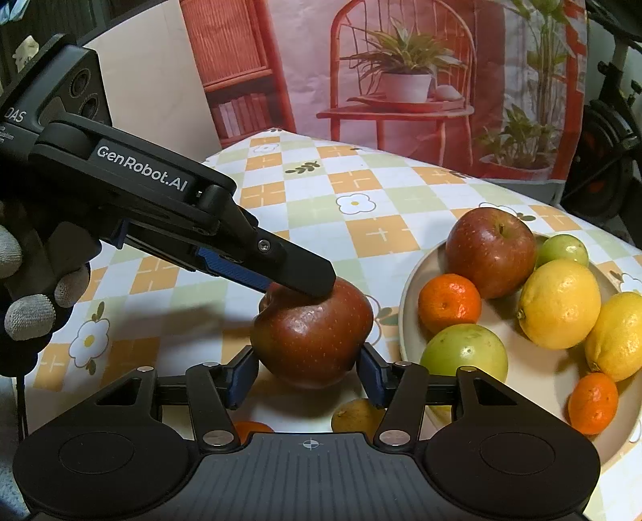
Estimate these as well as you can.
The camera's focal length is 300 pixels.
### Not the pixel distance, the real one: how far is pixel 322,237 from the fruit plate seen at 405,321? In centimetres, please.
13 cm

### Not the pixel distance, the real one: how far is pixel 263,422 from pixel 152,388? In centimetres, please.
10 cm

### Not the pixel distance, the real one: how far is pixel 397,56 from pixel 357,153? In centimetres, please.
45 cm

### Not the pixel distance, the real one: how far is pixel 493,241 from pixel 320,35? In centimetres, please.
69 cm

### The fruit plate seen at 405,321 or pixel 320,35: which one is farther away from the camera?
pixel 320,35

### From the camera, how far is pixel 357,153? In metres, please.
0.40 m

